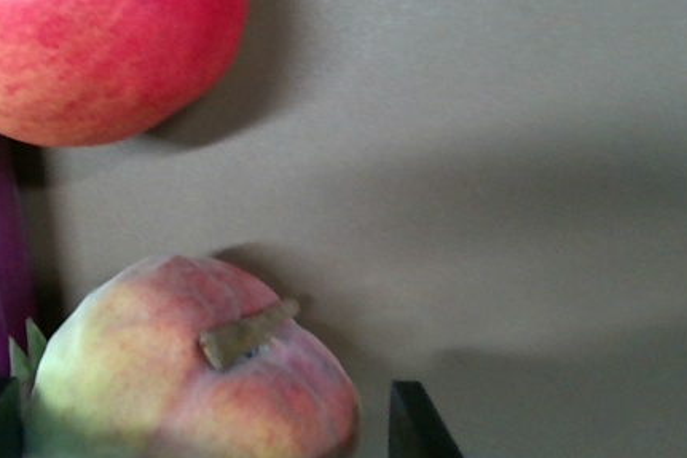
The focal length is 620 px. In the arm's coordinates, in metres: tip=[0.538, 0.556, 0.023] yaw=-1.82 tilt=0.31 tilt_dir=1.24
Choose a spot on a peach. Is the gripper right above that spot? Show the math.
Peach: at (195, 396)
Spot straight below the gripper: (213, 393)
Offset right in the picture ~ 0.007 m (measured in the arm's xy plane; from this camera angle, the point appears left of the landing spot)
Offset up in the picture ~ 0.013 m
Picture right, in the arm's axes = (cos(yaw), sin(yaw)) = (cos(-1.82), sin(-1.82)) = (-0.247, -0.969)
Picture up, in the arm's axes = (-sin(yaw), cos(yaw)) = (0.969, -0.247)
Move = offset right * picture right + offset up * picture up = 0.007 * (-0.247, -0.969) + 0.013 * (0.969, -0.247) = (0.011, -0.010) m
Target = tip + move = (0.538, 0.556) + (0.011, -0.010) = (0.549, 0.546) m
Length of the move = sqrt(0.011**2 + (-0.010)**2) = 0.015 m
Lined up (within 0.02 m)? 0.015 < 0.02, so yes
